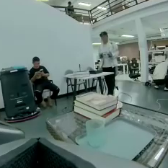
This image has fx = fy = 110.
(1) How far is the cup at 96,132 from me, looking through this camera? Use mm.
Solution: 446
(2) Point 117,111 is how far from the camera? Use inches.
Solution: 28.6
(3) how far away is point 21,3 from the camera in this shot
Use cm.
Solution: 208.8
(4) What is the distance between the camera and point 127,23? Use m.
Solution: 4.390
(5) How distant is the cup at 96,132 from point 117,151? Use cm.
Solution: 11.9
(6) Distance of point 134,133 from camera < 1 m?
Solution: yes
